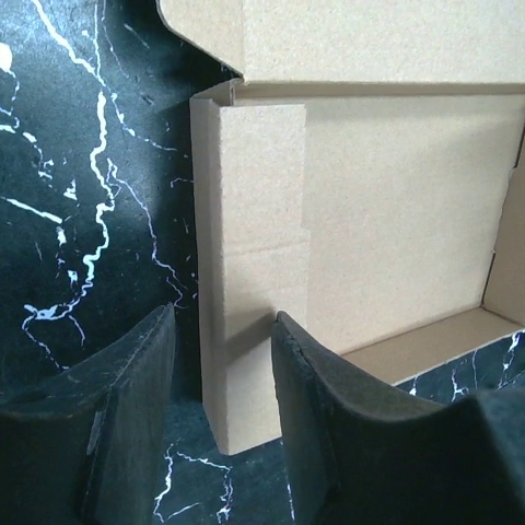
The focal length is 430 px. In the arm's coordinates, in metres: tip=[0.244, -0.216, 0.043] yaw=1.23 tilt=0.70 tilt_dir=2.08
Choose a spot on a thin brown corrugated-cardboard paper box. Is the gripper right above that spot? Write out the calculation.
Thin brown corrugated-cardboard paper box: at (385, 164)
Spot straight below the gripper: (220, 319)
Gap right in the image ≈ 0.095 m
Gap up in the image ≈ 0.045 m
Image right, in the arm's axes = (cos(yaw), sin(yaw)) = (cos(1.23), sin(1.23)) = (0.334, 0.942)
Image up, in the arm's axes = (-sin(yaw), cos(yaw)) = (-0.942, 0.334)
Move = gap right × image right + gap up × image up = 0.095 × (0.334, 0.942) + 0.045 × (-0.942, 0.334) = (-0.011, 0.105) m
New position = tip + move = (0.244, -0.216) + (-0.011, 0.105) = (0.233, -0.111) m
Length of the move = √((-0.011)² + 0.105²) = 0.106 m
Lined up (within 0.02 m)? 0.106 ≥ 0.02, so no
